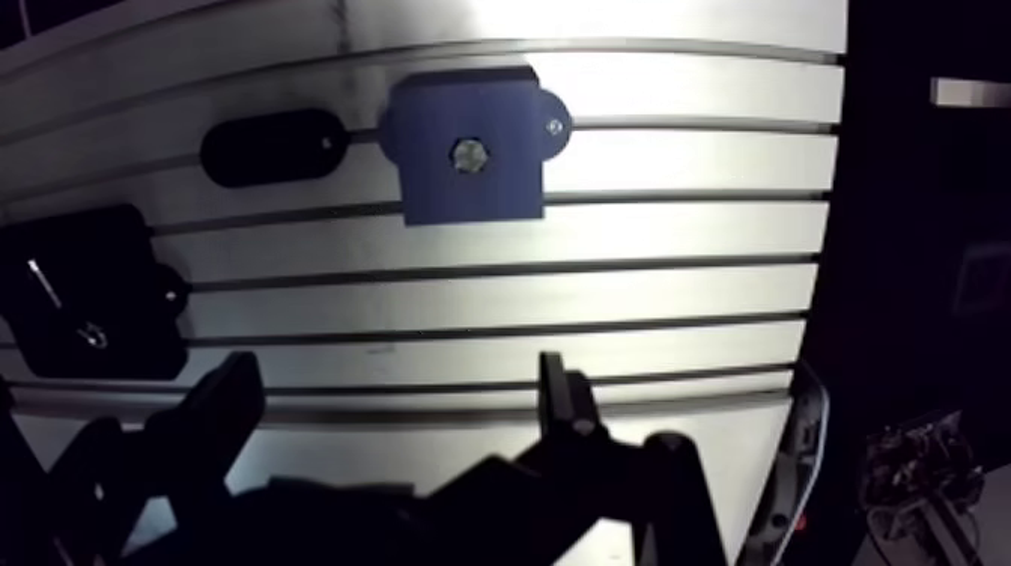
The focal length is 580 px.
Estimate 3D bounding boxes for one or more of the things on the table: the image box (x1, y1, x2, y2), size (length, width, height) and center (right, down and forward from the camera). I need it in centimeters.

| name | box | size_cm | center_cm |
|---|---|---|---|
| blue block with bolt | [379, 68, 572, 226] | [11.3, 7.7, 7.1] | [-1.9, -8.3, 31.7] |
| black oval plastic part | [200, 110, 349, 188] | [10.1, 4.3, 1.5] | [-15.0, -8.8, 34.5] |

